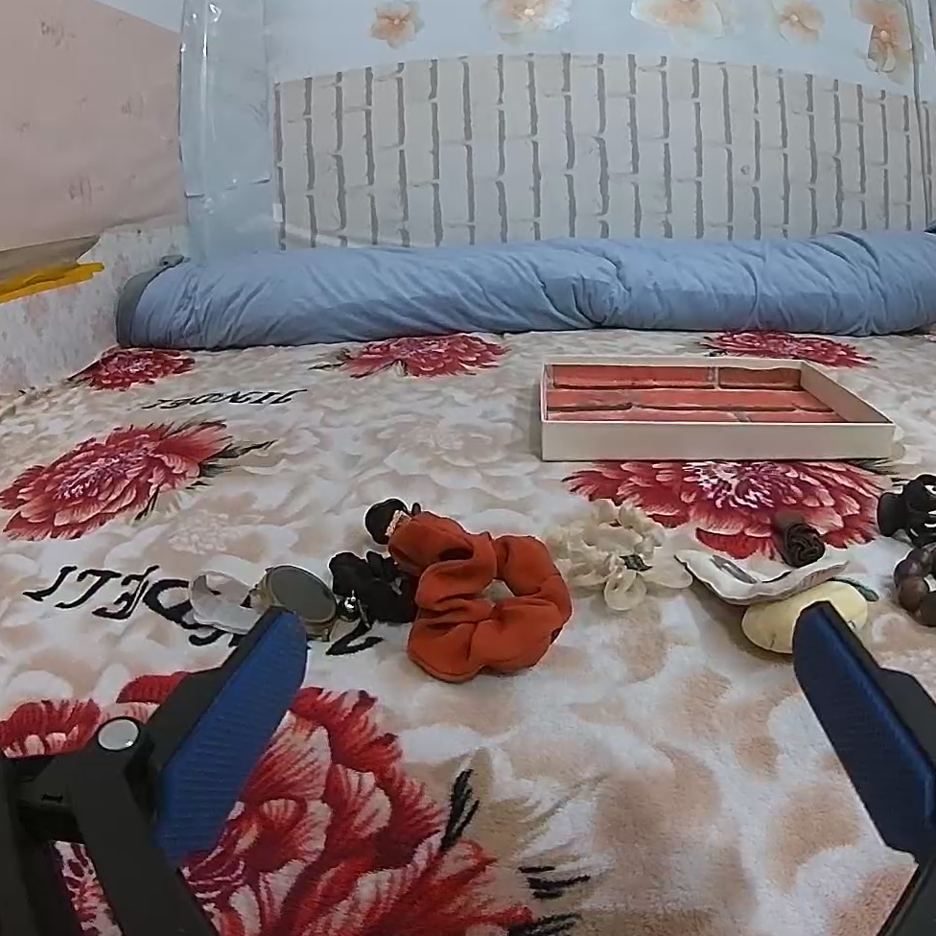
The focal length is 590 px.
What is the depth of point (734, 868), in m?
0.15
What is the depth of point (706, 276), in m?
1.02
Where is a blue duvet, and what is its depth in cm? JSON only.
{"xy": [842, 282], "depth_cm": 100.4}
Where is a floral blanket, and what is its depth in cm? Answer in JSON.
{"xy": [619, 857], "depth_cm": 16.2}
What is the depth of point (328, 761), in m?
0.20
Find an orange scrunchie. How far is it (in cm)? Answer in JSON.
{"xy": [458, 637], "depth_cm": 25.3}
